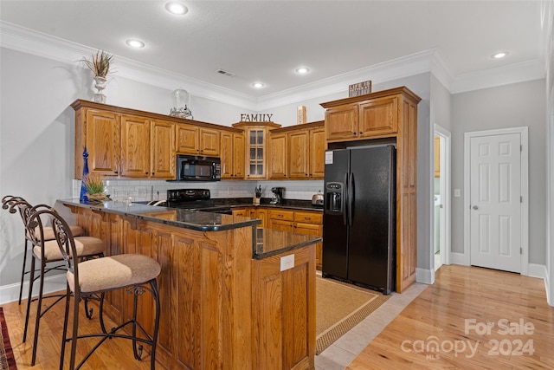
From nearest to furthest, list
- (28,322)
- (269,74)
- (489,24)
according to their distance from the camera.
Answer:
(28,322)
(489,24)
(269,74)

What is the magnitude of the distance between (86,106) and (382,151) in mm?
3482

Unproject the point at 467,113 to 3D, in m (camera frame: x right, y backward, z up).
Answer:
(2.97, -4.66, 1.10)

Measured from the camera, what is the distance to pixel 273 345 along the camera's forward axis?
1.71 metres

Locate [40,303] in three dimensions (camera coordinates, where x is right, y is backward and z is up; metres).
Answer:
(-1.73, -2.18, -0.86)

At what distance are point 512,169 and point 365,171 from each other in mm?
2428

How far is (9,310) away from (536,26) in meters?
6.21

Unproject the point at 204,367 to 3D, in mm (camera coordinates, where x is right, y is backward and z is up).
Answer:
(-412, -1707, -1041)

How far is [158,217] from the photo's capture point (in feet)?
6.02

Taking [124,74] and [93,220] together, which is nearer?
[93,220]

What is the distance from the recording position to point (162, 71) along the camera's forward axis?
445 centimetres

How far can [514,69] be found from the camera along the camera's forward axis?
13.9 feet

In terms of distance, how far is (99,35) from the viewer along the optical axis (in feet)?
11.1

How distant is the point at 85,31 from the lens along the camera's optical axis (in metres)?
3.32

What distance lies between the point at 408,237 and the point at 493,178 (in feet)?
6.33

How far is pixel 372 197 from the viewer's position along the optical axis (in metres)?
3.57

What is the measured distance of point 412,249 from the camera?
3855 mm

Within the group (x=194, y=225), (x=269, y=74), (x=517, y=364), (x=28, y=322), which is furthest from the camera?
(x=269, y=74)

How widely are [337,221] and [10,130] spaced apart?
153 inches

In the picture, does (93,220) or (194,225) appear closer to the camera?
(194,225)

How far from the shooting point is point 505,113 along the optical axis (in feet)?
14.3

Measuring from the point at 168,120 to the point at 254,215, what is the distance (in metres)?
2.03

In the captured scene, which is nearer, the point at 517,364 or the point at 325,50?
the point at 517,364
